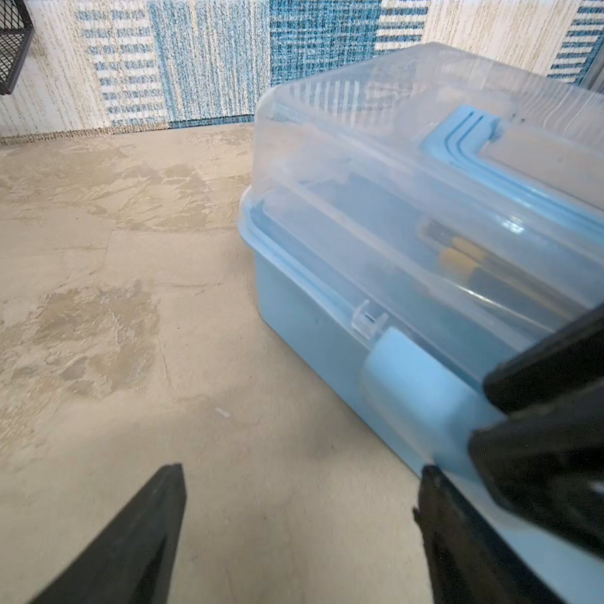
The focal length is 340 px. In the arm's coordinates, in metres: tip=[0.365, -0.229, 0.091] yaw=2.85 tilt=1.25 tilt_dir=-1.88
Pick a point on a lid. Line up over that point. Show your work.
Lid: pixel (436, 209)
Spot straight below the gripper: (287, 546)
Error right in the image ~ 0.041 m
Error up in the image ~ 0.059 m
Image right, in the arm's axes = (cos(yaw), sin(yaw)) = (cos(2.85), sin(2.85)) = (-0.958, 0.287)
Image up, in the arm's axes = (-sin(yaw), cos(yaw)) = (-0.287, -0.958)
Move = error right * image right + error up * image up = 0.041 * (-0.958, 0.287) + 0.059 * (-0.287, -0.958) = (-0.056, -0.045) m
Target = tip + move = (0.365, -0.229) + (-0.056, -0.045) = (0.309, -0.274) m
Length of the move = sqrt((-0.056)**2 + (-0.045)**2) = 0.072 m
Lined up before the move (within 0.02 m)? 0.072 >= 0.02, so no
